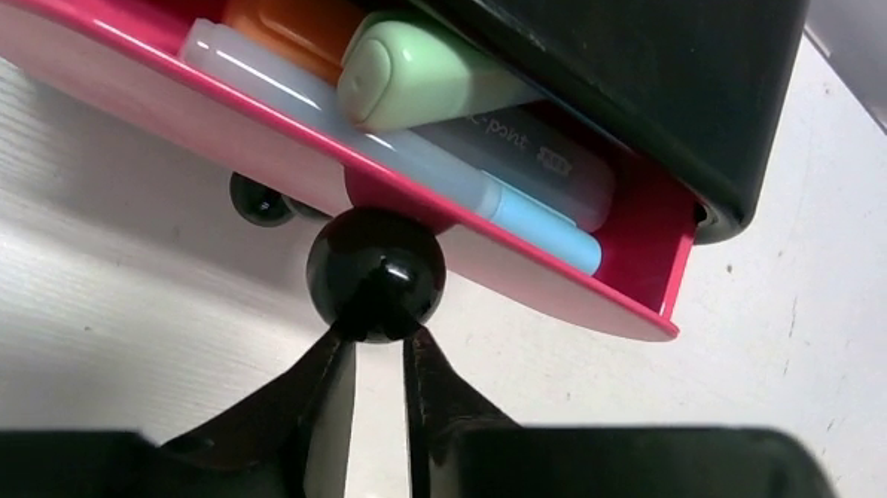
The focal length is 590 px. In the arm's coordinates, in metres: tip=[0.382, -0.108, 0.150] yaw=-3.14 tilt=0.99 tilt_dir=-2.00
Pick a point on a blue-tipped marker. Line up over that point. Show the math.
Blue-tipped marker: pixel (545, 229)
Where the gripper would land: (228, 304)
Offset right in the picture ≈ 0.036 m
Offset up in the picture ≈ 0.027 m
Picture right, in the arm's axes = (cos(yaw), sin(yaw)) = (cos(-3.14), sin(-3.14)) = (-1.000, -0.002)
Picture up, in the arm's axes = (-sin(yaw), cos(yaw)) = (0.002, -1.000)
Move = offset right · picture right + offset up · picture up = 0.036 · (-1.000, -0.002) + 0.027 · (0.002, -1.000) = (-0.036, -0.027) m
Target = tip + move = (0.382, -0.108) + (-0.036, -0.027) = (0.346, -0.135) m
Distance to move = √((-0.036)² + (-0.027)²) = 0.045 m
Lined up to begin with (within 0.02 m)? 0.045 ≥ 0.02, so no
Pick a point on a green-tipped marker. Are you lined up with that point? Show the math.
Green-tipped marker: pixel (411, 73)
Where the gripper would land: (228, 304)
Offset right in the picture ≈ -0.014 m (as if seen from straight overhead; perspective puts the point's pixel right of the landing spot)
Offset up in the picture ≈ 0.054 m
Picture right, in the arm's axes = (cos(yaw), sin(yaw)) = (cos(-3.14), sin(-3.14)) = (-1.000, -0.002)
Picture up, in the arm's axes = (-sin(yaw), cos(yaw)) = (0.002, -1.000)
Move = offset right · picture right + offset up · picture up = -0.014 · (-1.000, -0.002) + 0.054 · (0.002, -1.000) = (0.014, -0.054) m
Target = tip + move = (0.382, -0.108) + (0.014, -0.054) = (0.396, -0.162) m
Distance to move = √(0.014² + (-0.054)²) = 0.056 m
Lined up (within 0.02 m)? 0.056 ≥ 0.02, so no
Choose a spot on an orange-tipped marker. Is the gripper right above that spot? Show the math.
Orange-tipped marker: pixel (292, 6)
Where the gripper would land: (228, 304)
Offset right in the picture ≈ -0.027 m (as if seen from straight overhead; perspective puts the point's pixel right of the landing spot)
Offset up in the picture ≈ 0.075 m
Picture right, in the arm's axes = (cos(yaw), sin(yaw)) = (cos(-3.14), sin(-3.14)) = (-1.000, -0.002)
Picture up, in the arm's axes = (-sin(yaw), cos(yaw)) = (0.002, -1.000)
Move = offset right · picture right + offset up · picture up = -0.027 · (-1.000, -0.002) + 0.075 · (0.002, -1.000) = (0.027, -0.075) m
Target = tip + move = (0.382, -0.108) + (0.027, -0.075) = (0.409, -0.183) m
Distance to move = √(0.027² + (-0.075)²) = 0.080 m
Lined up (within 0.02 m)? 0.080 ≥ 0.02, so no
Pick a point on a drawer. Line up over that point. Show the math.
Drawer: pixel (128, 73)
Where the gripper would land: (228, 304)
Offset right in the picture ≈ -0.060 m
Offset up in the picture ≈ 0.054 m
Picture right, in the arm's axes = (cos(yaw), sin(yaw)) = (cos(-3.14), sin(-3.14)) = (-1.000, -0.002)
Picture up, in the arm's axes = (-sin(yaw), cos(yaw)) = (0.002, -1.000)
Move = offset right · picture right + offset up · picture up = -0.060 · (-1.000, -0.002) + 0.054 · (0.002, -1.000) = (0.060, -0.054) m
Target = tip + move = (0.382, -0.108) + (0.060, -0.054) = (0.442, -0.162) m
Distance to move = √(0.060² + (-0.054)²) = 0.081 m
Lined up to begin with (within 0.02 m)? 0.081 ≥ 0.02, so no
